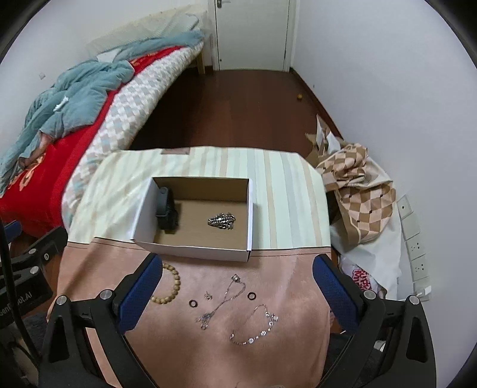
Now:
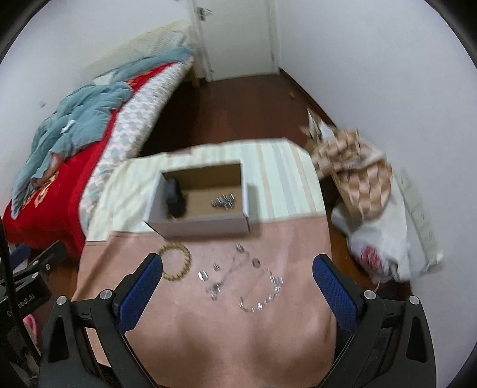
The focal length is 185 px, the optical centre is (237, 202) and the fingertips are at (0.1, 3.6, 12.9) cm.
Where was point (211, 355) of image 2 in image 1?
[197, 381]
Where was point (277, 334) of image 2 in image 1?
[266, 368]
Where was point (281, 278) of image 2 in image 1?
[277, 314]
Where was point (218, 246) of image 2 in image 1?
[211, 273]
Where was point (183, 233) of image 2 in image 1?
[173, 253]
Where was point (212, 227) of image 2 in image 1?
[208, 253]
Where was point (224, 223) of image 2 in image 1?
[221, 252]
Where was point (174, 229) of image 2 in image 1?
[164, 250]
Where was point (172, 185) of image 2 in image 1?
[164, 195]
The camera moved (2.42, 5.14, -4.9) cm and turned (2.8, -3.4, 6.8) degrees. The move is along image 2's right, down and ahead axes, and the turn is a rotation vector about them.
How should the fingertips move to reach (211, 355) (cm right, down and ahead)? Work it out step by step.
In image 1: (197, 381)
Lens distortion: too large to triangulate
Estimated depth ≈ 22.1 cm
Right of the camera ≈ -4.2 cm
Down from the camera ≈ 24.8 cm
From the fingertips = (right, down, depth) − fingertips = (-4.2, 24.8, 22.1) − (0.1, 3.6, 12.9) = (-4.3, 21.2, 9.2) cm
Is that point where the fingertips would close? no
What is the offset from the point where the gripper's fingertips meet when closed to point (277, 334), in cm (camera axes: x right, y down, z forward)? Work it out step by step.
In image 1: (266, 368)
Lens distortion: too large to triangulate
Estimated depth ≈ 23.2 cm
Right of the camera ≈ 6.3 cm
Down from the camera ≈ 20.7 cm
From the fingertips = (right, down, depth) − fingertips = (6.3, 20.7, 23.2) − (0.1, 3.6, 12.9) = (6.2, 17.1, 10.3) cm
Is that point where the fingertips would close? no
